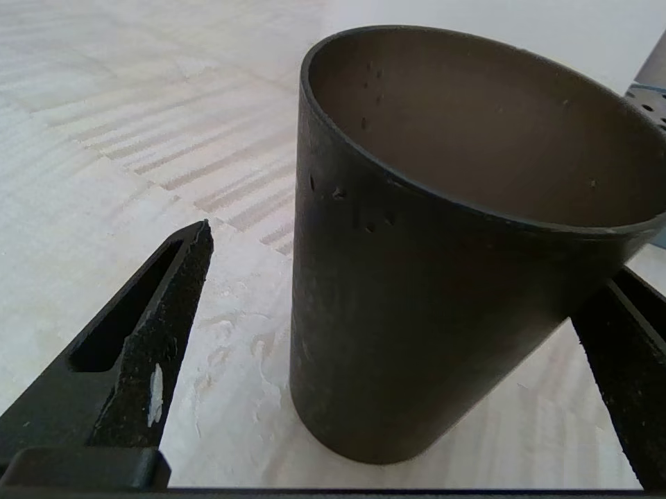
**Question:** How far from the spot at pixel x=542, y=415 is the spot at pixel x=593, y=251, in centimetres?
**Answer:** Roughly 13.7 cm.

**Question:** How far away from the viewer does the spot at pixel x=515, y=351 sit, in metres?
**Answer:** 0.095 m from the camera.

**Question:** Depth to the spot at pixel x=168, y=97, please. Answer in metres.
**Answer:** The depth is 0.321 m.

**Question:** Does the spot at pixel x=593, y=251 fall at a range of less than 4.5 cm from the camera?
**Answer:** No.

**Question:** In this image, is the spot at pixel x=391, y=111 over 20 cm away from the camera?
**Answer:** No.

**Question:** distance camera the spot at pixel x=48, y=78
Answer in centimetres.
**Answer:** 31.6 cm from the camera.

